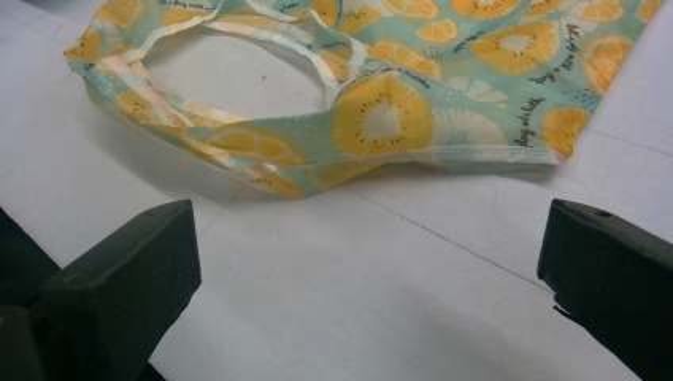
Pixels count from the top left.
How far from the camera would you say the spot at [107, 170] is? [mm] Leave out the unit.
198
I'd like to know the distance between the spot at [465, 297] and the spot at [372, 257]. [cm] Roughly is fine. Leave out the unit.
4
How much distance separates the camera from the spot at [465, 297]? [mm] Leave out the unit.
136
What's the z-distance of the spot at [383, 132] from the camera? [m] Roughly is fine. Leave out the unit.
0.15
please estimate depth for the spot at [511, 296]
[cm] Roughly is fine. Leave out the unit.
13
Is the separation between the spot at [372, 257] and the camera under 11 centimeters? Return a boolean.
false
